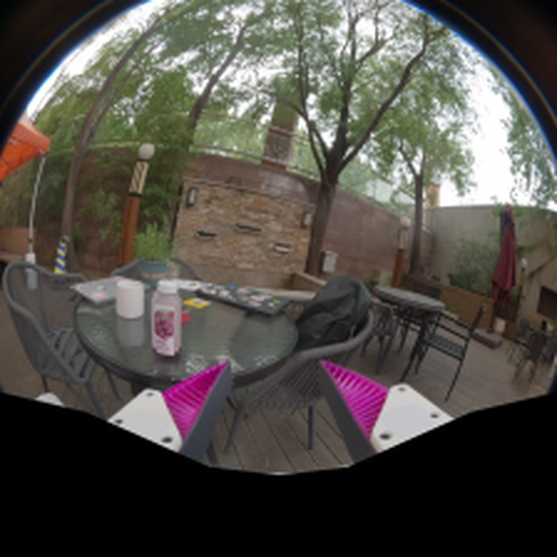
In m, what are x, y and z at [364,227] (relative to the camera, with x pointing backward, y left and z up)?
(-4.876, -2.034, 1.200)

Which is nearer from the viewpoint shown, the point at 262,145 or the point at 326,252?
the point at 262,145

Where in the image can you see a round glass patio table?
(225, 329)

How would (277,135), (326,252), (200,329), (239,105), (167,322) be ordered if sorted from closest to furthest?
1. (167,322)
2. (200,329)
3. (239,105)
4. (277,135)
5. (326,252)

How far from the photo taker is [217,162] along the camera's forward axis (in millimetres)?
3192

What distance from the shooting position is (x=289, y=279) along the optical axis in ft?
13.985

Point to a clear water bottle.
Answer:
(167, 319)

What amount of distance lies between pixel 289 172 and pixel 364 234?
2.378 m

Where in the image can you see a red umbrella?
[508, 262]

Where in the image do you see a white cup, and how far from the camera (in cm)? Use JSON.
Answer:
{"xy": [130, 297], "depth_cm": 49.6}

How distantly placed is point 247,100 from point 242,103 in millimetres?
111

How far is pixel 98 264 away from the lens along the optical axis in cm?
257.6

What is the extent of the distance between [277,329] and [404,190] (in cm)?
592.7

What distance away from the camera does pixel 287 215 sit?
3.923 metres

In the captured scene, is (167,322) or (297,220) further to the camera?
(297,220)

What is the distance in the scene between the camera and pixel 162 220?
264.5 centimetres

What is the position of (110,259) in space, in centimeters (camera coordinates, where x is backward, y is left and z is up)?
(-266.2, 269.7, 27.8)

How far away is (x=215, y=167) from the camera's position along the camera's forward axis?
3201mm

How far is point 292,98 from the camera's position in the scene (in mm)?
3000

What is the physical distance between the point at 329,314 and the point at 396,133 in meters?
4.559

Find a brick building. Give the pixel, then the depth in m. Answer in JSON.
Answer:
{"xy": [249, 225], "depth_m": 3.669}

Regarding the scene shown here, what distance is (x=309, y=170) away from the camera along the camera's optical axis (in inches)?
154.98
